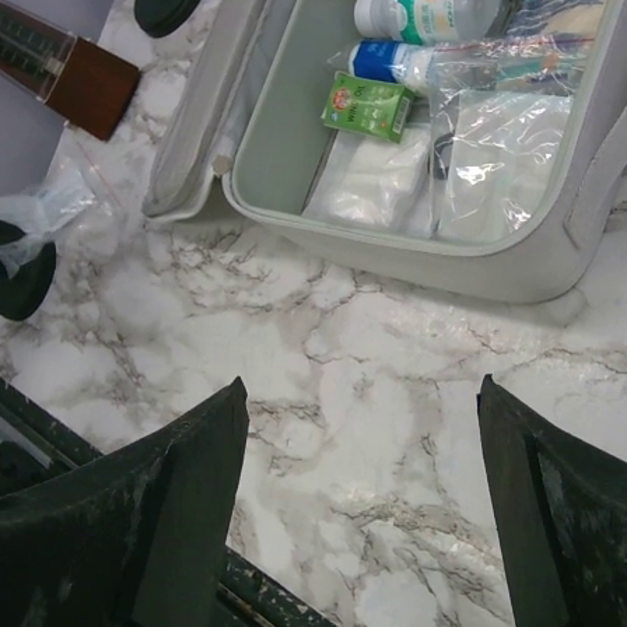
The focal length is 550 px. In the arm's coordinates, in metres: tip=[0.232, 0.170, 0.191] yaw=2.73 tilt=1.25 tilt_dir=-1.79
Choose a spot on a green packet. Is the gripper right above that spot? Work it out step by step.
Green packet: at (363, 107)
Where the gripper would land: (546, 449)
Offset right in the picture ~ -0.083 m
Offset up in the picture ~ 0.225 m
Picture right, in the arm's axes = (cos(yaw), sin(yaw)) = (cos(2.73), sin(2.73)) = (-0.916, 0.400)
Picture up, in the arm's axes = (-sin(yaw), cos(yaw)) = (-0.400, -0.916)
Move = offset right * picture right + offset up * picture up = -0.083 * (-0.916, 0.400) + 0.225 * (-0.400, -0.916) = (-0.014, -0.239) m
Goal = tip + move = (0.232, 0.170) + (-0.014, -0.239) = (0.218, -0.069) m
Distance to move = sqrt((-0.014)**2 + (-0.239)**2) = 0.239 m
Lined up (within 0.02 m)? 0.239 >= 0.02, so no
